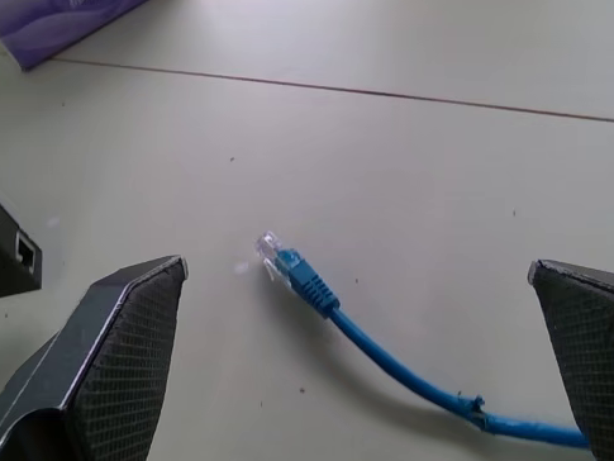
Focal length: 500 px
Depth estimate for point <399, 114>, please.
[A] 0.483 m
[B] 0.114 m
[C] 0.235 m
C
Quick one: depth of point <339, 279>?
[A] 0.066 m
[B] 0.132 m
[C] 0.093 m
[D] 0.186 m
D
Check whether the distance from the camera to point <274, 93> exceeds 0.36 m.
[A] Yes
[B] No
B
